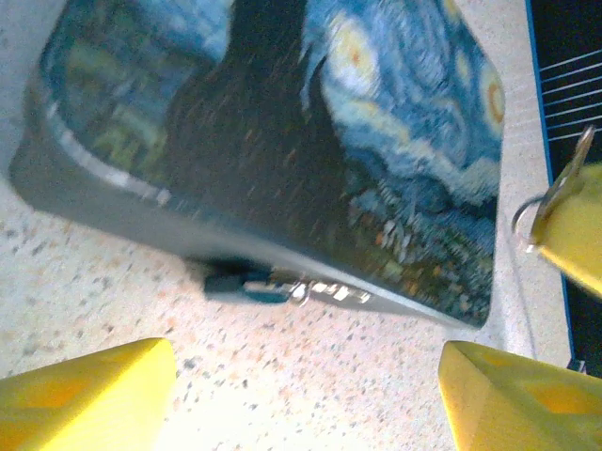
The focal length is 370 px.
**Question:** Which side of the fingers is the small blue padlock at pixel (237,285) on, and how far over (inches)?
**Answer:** 1.0 inches left

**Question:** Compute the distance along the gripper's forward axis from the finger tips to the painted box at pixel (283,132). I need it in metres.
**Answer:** 0.015 metres

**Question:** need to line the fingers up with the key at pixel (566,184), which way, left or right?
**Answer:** Right

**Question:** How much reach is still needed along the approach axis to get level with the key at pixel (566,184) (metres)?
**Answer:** 0.034 metres

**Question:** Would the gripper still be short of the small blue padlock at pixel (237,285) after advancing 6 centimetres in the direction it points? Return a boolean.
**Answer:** False

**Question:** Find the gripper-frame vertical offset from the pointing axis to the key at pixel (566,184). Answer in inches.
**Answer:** 1.4 inches up

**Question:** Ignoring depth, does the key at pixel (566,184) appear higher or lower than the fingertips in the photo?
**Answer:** Higher

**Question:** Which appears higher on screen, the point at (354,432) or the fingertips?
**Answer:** The fingertips

